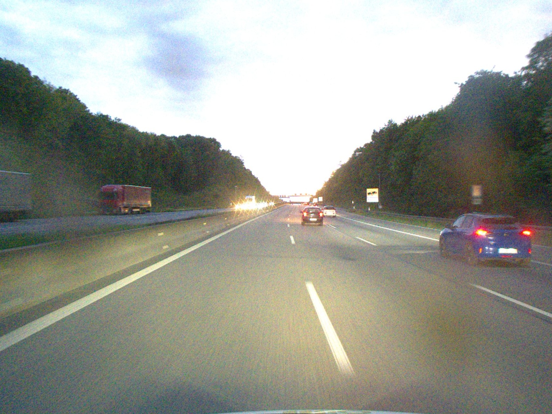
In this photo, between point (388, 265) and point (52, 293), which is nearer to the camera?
point (52, 293)

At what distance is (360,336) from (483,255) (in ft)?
30.9

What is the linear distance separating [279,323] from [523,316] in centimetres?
361

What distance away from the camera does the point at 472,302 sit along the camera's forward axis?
30.2ft

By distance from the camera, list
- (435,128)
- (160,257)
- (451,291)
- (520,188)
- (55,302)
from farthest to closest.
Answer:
(435,128)
(520,188)
(160,257)
(451,291)
(55,302)

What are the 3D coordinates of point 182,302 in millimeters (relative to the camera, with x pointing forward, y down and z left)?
(8827, 1433, 1472)

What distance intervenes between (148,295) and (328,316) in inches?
135

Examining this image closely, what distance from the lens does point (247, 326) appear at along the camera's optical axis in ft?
23.5

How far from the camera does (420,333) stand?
22.5 feet

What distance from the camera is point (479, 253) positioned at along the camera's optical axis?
15.0 metres

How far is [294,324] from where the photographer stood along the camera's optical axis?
7307 mm

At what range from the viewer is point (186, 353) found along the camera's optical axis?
5896mm

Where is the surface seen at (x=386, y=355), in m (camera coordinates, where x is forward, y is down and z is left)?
(5.85, 1.49, -1.16)

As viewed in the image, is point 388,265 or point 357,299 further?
point 388,265

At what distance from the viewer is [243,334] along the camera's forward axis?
679 cm

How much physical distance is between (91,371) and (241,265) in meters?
9.12

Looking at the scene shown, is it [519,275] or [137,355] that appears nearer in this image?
[137,355]

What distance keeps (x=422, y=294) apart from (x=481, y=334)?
10.5 ft

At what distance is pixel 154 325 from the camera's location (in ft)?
23.5

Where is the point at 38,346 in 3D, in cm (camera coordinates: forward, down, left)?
(613, 144, 256)

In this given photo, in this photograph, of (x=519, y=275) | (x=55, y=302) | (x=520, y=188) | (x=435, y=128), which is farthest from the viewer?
(x=435, y=128)

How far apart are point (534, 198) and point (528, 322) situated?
40.0 m

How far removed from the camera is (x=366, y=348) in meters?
6.06
